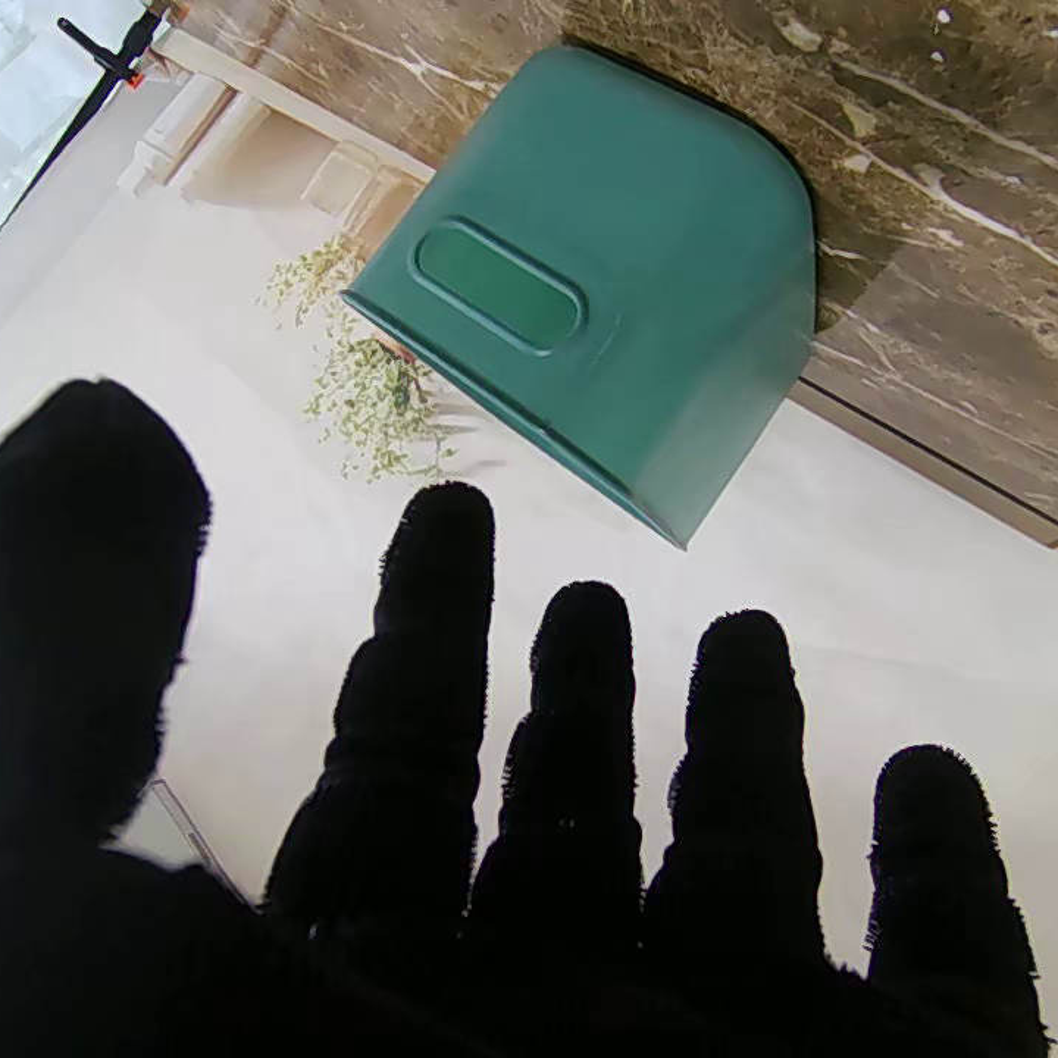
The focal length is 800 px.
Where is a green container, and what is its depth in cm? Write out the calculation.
Pixel: (589, 276)
Edge pixels: (509, 425), (732, 117)
Apparent size = sqrt((732 - 509)^2 + (425 - 117)^2) = 380 px
Physical size: about 14.6 cm
Depth = focal length * physical size / apparent size = 800 * 14.6 / 380 = 30.7 cm
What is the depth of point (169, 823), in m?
0.801
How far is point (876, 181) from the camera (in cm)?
29.1
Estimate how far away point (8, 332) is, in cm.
102.5
